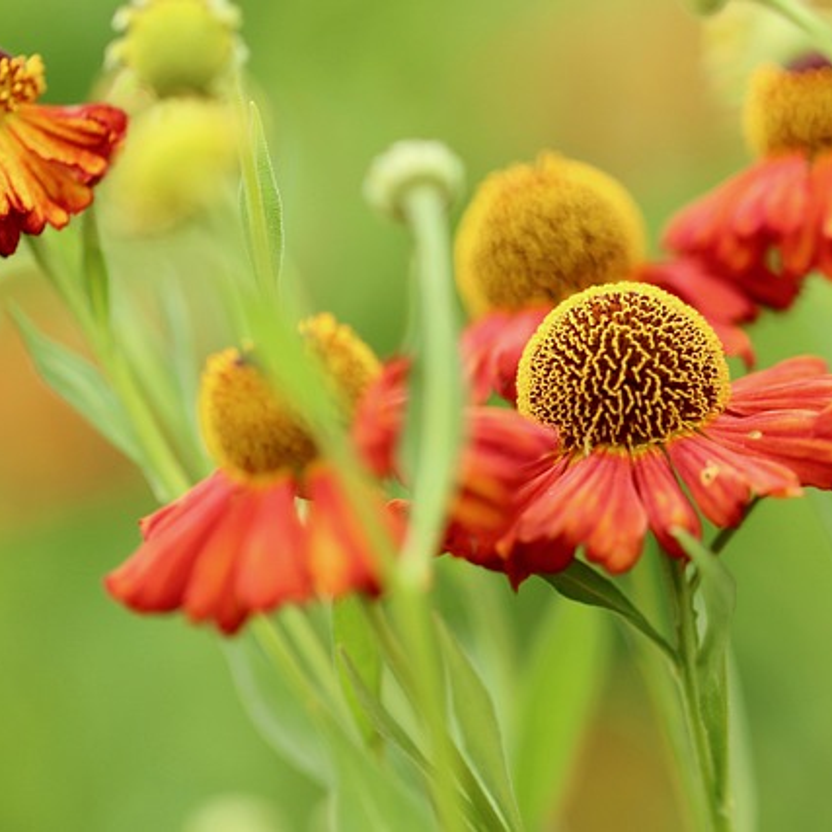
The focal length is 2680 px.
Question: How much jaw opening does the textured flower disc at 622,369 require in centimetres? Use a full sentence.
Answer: The estimated width of the textured flower disc at 622,369 is 2.2 centimetres.

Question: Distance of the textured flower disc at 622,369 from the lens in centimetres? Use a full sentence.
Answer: The depth at the textured flower disc at 622,369 is 27.4 centimetres.

